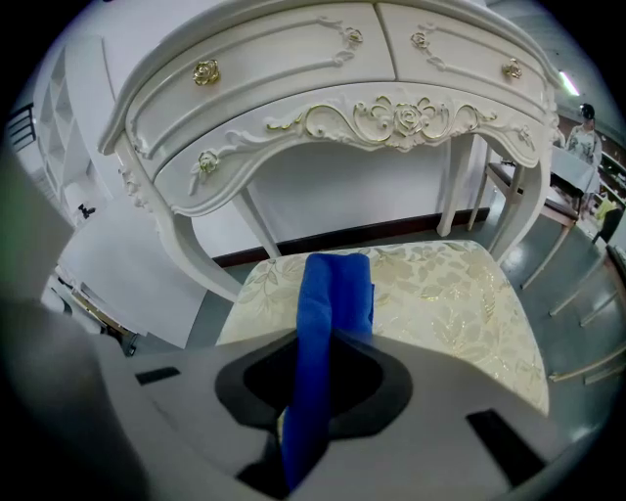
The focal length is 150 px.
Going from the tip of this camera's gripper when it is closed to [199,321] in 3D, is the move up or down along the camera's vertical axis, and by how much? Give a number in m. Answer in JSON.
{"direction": "down", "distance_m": 0.329}

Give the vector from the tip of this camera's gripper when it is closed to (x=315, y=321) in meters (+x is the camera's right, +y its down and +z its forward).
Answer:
(0.007, -0.006, -0.009)

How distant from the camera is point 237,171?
0.525 feet

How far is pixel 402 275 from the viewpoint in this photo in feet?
0.43

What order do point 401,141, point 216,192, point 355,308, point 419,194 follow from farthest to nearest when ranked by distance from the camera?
point 419,194 → point 216,192 → point 401,141 → point 355,308

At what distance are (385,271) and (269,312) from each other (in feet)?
0.41

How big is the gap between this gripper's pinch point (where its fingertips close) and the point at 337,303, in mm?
29

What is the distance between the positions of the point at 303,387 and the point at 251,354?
4.8 cm

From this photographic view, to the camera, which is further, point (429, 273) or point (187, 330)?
point (187, 330)

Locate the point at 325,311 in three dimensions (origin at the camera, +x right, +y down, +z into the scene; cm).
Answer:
(0.7, 4.1, 10.2)

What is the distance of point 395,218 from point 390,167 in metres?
0.27

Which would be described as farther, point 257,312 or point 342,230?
point 342,230

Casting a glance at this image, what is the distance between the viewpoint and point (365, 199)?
2.106ft

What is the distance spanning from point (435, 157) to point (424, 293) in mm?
729

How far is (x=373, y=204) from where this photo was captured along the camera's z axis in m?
0.66

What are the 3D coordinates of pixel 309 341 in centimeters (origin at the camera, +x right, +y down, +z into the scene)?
(-0.4, 5.9, 9.2)

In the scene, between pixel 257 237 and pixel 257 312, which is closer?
pixel 257 312

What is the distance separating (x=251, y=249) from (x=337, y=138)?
2.708 ft

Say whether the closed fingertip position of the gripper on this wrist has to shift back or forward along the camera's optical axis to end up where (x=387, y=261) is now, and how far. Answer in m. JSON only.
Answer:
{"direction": "forward", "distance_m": 0.042}

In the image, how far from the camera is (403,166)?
1.724 feet

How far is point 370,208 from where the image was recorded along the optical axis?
676 millimetres

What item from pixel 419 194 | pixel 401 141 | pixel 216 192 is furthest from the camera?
pixel 419 194

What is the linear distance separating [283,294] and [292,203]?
1.904ft

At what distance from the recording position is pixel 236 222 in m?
0.72

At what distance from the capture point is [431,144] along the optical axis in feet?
0.47

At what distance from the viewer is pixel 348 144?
0.507 ft

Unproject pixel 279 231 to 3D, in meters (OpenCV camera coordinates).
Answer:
(-0.196, -0.123, 0.769)
